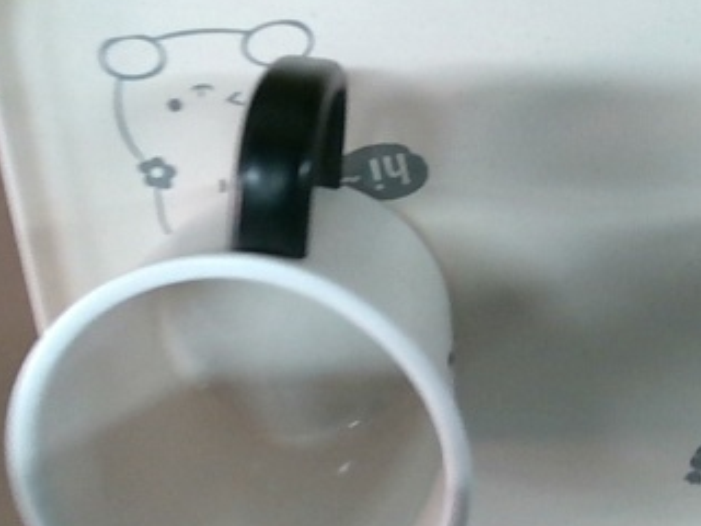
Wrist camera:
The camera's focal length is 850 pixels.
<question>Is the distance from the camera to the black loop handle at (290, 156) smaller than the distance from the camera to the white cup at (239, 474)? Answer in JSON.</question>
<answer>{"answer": true}</answer>
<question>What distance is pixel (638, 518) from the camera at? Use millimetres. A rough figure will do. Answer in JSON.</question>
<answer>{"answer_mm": 264}</answer>
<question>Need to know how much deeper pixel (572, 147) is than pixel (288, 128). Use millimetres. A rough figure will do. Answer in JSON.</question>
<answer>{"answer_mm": 64}</answer>
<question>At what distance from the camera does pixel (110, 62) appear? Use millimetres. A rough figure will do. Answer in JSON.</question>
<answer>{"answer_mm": 234}</answer>
